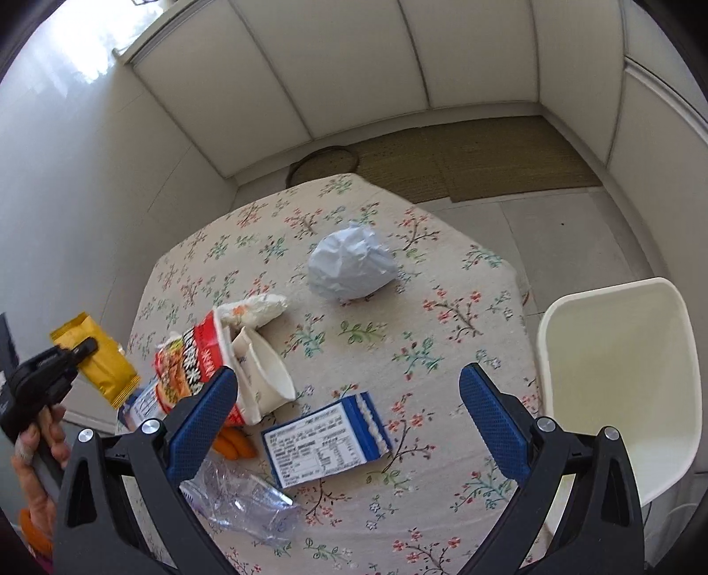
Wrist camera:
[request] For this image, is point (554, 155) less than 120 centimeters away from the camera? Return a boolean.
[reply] true
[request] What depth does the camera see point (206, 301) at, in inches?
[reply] Depth: 13.3 inches.
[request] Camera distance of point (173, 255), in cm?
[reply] It's 45.2 centimeters away.
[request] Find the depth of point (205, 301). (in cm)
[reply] Maybe 33.9 centimeters.
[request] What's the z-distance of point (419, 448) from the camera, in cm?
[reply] I'd say 18.5 centimeters.
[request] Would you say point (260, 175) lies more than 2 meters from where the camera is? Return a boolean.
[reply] false
